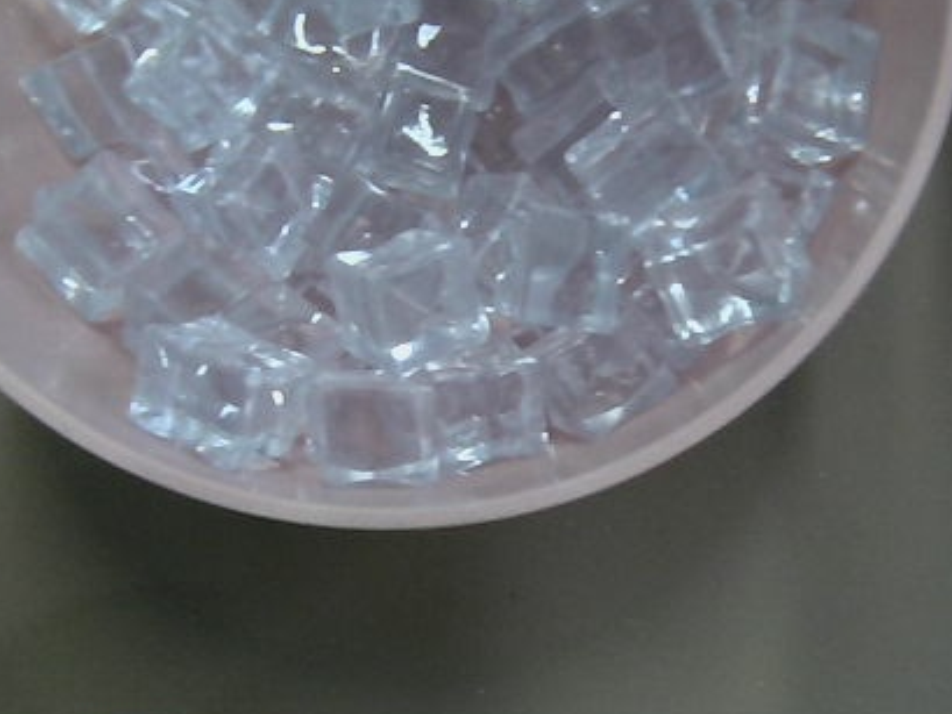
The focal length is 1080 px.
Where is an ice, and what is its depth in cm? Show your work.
Pixel: (101, 226)
Endpoints: (46, 280), (147, 190)
Apparent size = √((147 - 46)² + (280 - 190)²) = 135 px
Actual size ≈ 2.7 cm
Distance = focal length · actual size / apparent size = 1080 · 2.7 / 135 = 21.6 cm
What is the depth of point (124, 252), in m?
0.220
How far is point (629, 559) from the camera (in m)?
0.282
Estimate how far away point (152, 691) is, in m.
0.281
